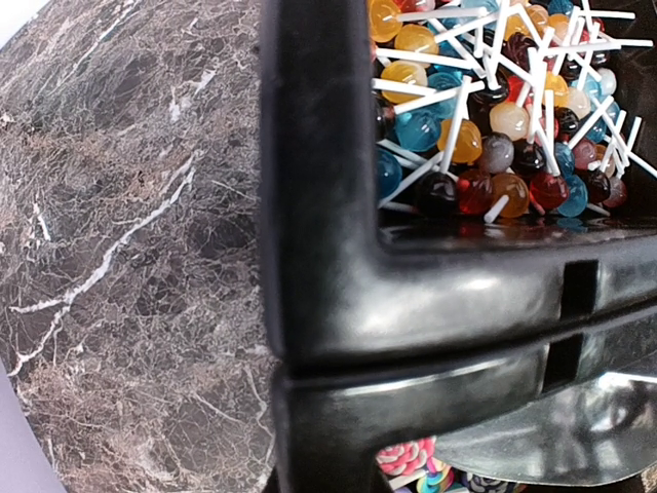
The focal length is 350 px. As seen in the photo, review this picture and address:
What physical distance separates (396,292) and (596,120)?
0.142 m

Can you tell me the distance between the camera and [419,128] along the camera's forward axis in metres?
0.111

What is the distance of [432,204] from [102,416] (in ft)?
0.912

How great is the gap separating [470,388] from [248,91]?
215mm

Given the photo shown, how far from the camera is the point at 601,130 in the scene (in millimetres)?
112

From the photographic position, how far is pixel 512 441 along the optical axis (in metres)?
0.100

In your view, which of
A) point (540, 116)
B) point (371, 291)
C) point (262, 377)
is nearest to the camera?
point (371, 291)

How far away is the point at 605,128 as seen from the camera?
0.368 feet

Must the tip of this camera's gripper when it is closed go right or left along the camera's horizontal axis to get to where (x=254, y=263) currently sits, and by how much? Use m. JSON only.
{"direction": "left", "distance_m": 0.042}

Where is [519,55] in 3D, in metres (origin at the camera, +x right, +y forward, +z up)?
(0.080, 0.110, 0.077)

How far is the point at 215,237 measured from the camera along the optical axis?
0.210 m

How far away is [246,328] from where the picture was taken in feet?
0.682

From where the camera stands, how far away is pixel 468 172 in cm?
11.1

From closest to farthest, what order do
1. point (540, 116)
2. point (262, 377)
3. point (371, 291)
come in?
point (371, 291) → point (540, 116) → point (262, 377)

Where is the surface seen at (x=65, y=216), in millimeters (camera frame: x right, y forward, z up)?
(-198, 224, 25)

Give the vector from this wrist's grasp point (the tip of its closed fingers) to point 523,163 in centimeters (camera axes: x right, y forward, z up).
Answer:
(7.2, 2.0, 8.5)

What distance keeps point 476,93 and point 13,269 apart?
0.360 metres

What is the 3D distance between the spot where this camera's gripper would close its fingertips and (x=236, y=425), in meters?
0.144

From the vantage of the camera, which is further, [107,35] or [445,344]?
[107,35]

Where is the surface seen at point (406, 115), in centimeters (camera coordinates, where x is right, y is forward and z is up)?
(3.0, 11.3, 4.5)

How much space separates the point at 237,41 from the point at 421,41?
0.154m

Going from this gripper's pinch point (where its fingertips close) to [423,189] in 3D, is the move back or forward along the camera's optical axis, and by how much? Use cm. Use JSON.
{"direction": "forward", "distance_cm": 1.9}

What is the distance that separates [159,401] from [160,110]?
0.203 meters

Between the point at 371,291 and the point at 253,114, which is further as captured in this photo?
the point at 253,114

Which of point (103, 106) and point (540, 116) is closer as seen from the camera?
point (540, 116)

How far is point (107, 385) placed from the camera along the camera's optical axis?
0.720 ft

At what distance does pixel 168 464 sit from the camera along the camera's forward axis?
21.4 centimetres
